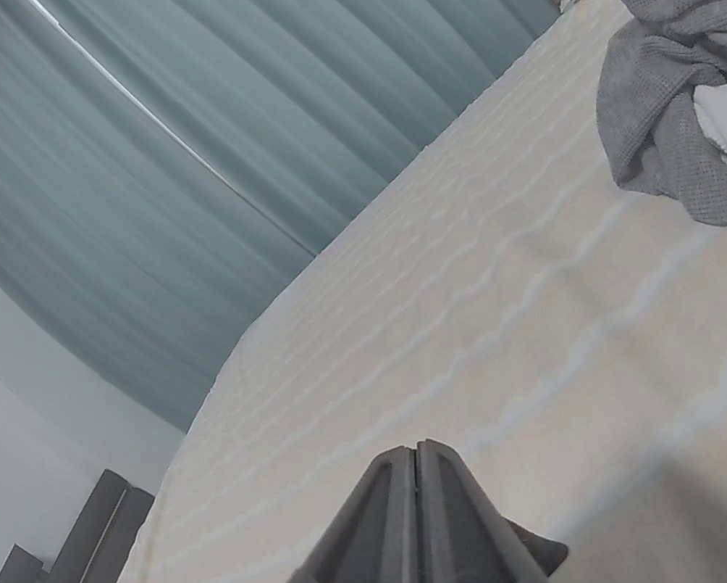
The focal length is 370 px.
Would pixel [157, 520] be more than 1 m from the camera in this shot? Format: JSON

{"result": false}

What depth does the camera see pixel [586, 237] at in metres? Format: JSON

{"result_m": 0.247}

am i right that pixel [360, 40] is further from camera than pixel [177, 558]
Format: JSON

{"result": true}

what's the gap in depth from pixel [712, 195] to pixel [300, 122]
Answer in metres. Format: JSON

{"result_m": 1.163}

Distance of pixel [425, 202] from camera < 1 m? Format: JSON

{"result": true}

Pixel [586, 237] is how far from pixel [712, 195] in metres? Format: JSON

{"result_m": 0.101}

Calculate the distance from pixel [425, 202] to pixel [360, 40]. Answer in metres. Format: JSON

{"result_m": 0.878}

